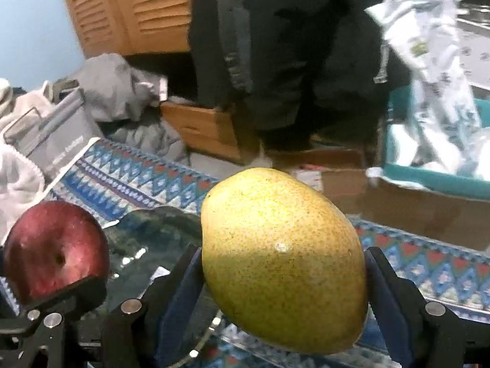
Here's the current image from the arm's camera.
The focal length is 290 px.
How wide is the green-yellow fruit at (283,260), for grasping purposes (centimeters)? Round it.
6 centimeters
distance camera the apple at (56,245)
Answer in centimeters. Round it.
11 centimeters
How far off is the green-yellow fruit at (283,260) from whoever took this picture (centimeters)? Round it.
9 centimeters
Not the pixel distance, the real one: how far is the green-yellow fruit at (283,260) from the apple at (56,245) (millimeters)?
125 millimeters
